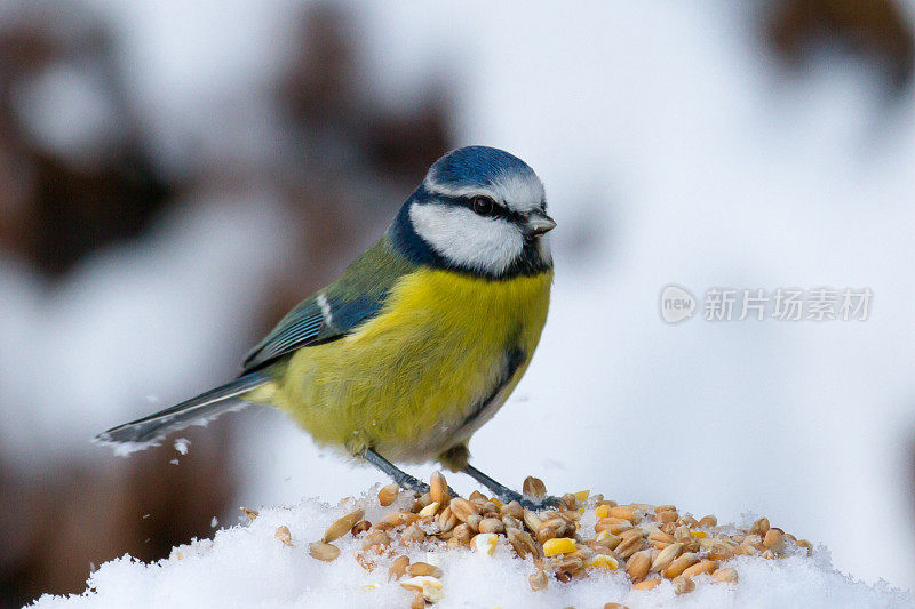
Q: how long is the blue tit bird actually, not in the image
A: Approximately 4.1 inches.
Q: In this picture, how far from the camera is the blue tit bird?
A: 11.2 inches.
